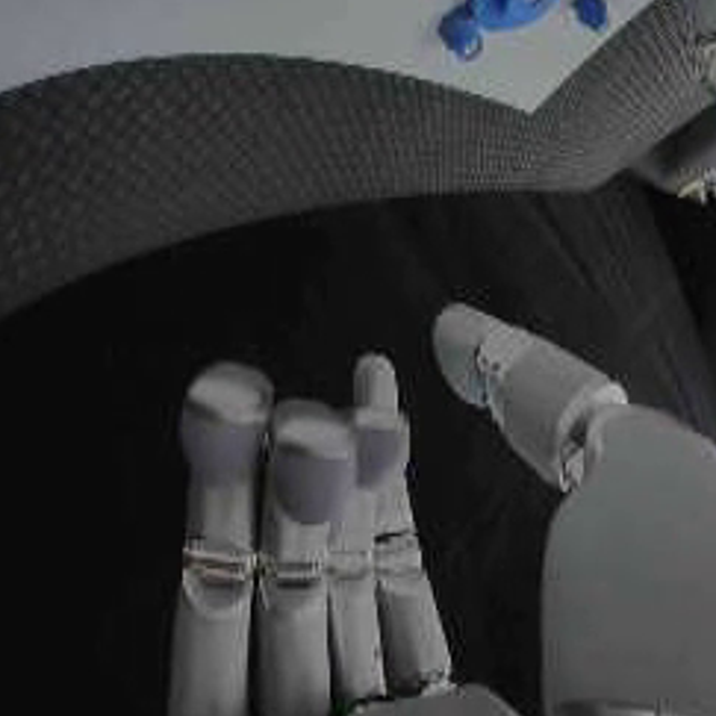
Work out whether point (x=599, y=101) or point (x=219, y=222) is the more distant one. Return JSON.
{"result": "point (x=599, y=101)"}
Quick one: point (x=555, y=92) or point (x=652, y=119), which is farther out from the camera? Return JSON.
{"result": "point (x=652, y=119)"}
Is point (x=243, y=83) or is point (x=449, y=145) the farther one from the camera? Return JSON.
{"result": "point (x=449, y=145)"}
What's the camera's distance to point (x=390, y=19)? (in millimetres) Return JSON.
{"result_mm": 188}
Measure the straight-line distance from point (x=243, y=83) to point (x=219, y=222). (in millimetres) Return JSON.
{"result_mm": 95}
